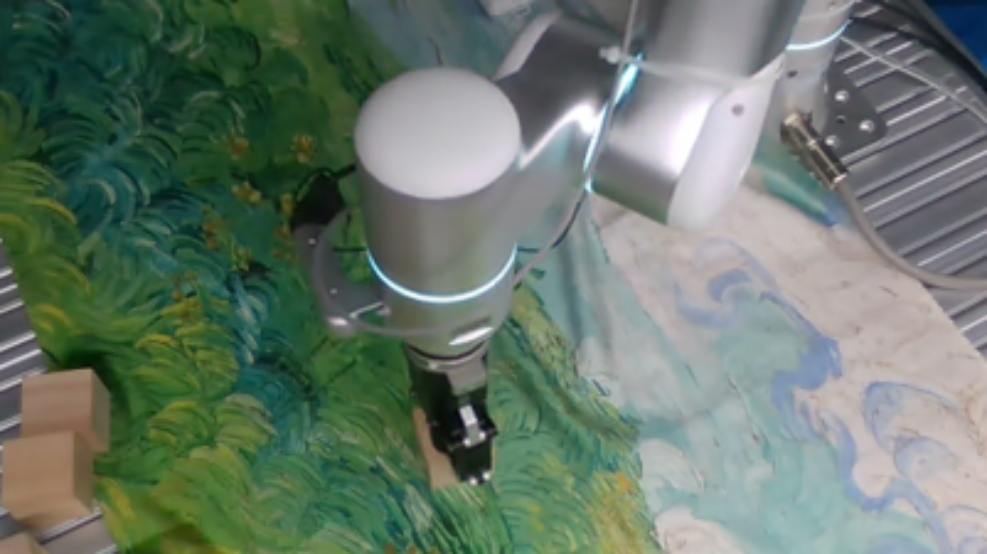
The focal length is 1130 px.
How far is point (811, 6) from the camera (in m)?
1.031
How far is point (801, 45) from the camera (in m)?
1.077
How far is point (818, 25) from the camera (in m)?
1.057
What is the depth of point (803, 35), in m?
1.065
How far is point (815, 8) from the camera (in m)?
1.034
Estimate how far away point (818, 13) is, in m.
1.041
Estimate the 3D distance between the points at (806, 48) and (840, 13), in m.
0.044
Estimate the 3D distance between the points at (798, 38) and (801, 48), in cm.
1.5
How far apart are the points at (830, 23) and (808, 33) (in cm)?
2.2
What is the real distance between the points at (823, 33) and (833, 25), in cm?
1.1
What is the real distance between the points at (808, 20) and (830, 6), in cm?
2.3
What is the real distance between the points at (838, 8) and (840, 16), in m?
0.018
